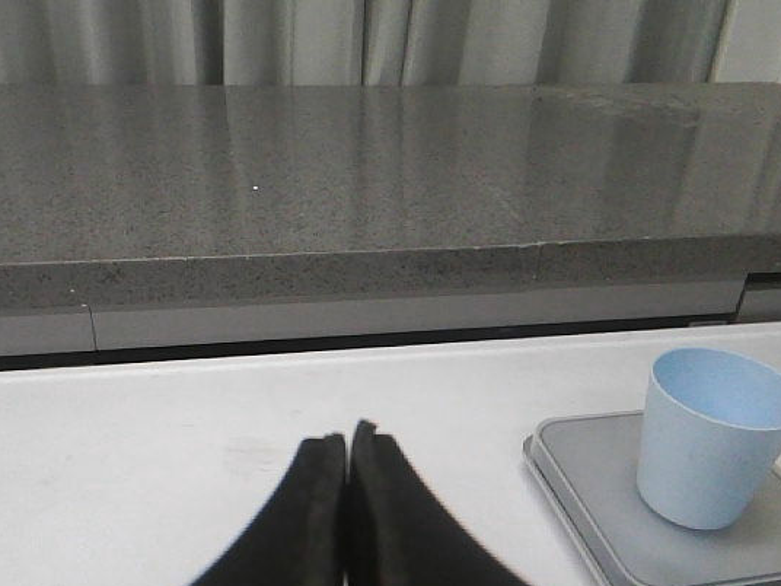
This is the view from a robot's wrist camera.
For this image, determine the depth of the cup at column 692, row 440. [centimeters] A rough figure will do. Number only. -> 37
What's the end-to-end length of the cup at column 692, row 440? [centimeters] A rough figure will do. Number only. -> 10
